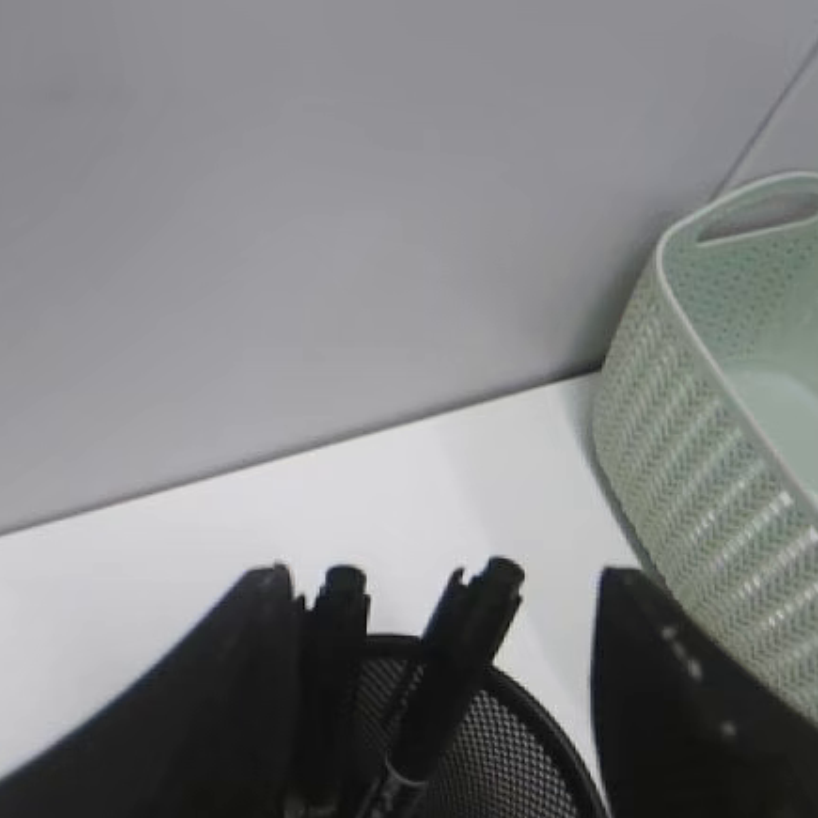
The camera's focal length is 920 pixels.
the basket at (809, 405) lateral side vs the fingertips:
right
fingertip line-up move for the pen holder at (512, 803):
right: 1 centimeter; down: 7 centimeters
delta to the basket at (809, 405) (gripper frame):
right: 16 centimeters, down: 8 centimeters and forward: 27 centimeters
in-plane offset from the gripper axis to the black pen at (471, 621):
right: 1 centimeter; down: 3 centimeters
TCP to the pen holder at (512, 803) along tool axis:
4 centimeters
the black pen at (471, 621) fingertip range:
5 centimeters
